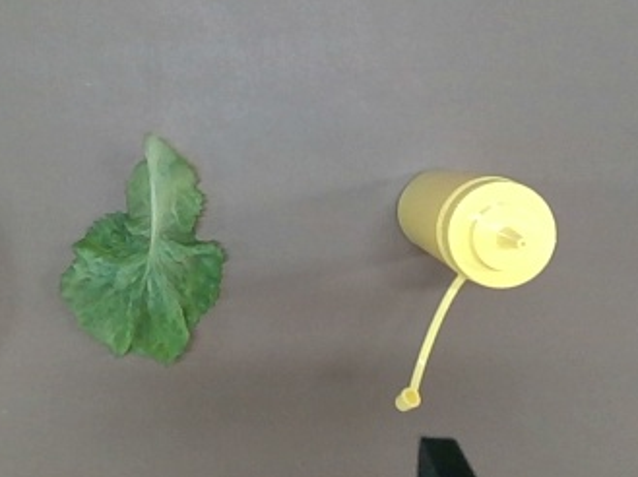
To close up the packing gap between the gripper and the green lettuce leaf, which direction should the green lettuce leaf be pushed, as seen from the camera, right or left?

right

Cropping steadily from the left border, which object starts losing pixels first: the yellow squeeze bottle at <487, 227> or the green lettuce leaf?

the green lettuce leaf

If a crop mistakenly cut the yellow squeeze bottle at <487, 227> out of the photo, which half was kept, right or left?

left

